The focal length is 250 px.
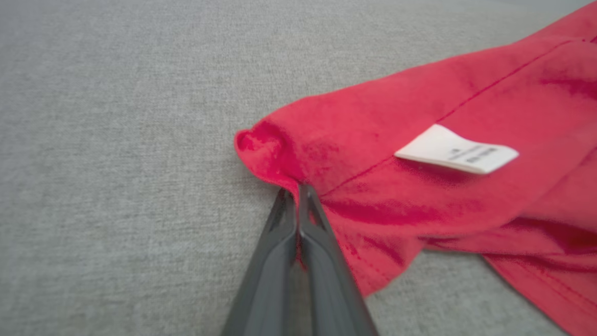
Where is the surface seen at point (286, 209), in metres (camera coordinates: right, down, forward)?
(-0.004, 0.015, 0.088)

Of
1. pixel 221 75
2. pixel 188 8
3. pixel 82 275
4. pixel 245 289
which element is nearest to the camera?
pixel 245 289

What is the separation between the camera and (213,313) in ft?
0.257

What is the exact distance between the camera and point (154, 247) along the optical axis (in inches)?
3.42

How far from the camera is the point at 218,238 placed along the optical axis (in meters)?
0.091

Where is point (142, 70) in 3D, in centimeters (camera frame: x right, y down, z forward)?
(-8.6, -5.4, 13.8)

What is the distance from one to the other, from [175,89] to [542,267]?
0.608 ft

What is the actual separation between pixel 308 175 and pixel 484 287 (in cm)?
8.1

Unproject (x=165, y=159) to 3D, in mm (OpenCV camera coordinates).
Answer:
(-57, -4, 107)

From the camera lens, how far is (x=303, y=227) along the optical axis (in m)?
0.078

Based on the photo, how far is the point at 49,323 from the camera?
0.237ft

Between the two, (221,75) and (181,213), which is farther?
(221,75)

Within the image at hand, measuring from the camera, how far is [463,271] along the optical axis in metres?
0.093

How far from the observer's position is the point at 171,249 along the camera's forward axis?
0.087 metres

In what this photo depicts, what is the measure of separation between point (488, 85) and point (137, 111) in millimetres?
171

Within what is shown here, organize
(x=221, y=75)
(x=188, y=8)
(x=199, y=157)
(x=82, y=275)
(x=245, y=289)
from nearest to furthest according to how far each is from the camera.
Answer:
(x=245, y=289), (x=82, y=275), (x=199, y=157), (x=221, y=75), (x=188, y=8)

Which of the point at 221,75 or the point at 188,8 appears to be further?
the point at 188,8

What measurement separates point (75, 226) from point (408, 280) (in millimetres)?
123

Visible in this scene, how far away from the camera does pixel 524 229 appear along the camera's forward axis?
94 mm

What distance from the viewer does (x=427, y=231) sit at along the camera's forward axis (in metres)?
0.091

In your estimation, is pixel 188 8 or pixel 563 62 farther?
pixel 188 8

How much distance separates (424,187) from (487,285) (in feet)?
0.146

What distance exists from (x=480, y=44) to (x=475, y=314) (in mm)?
206
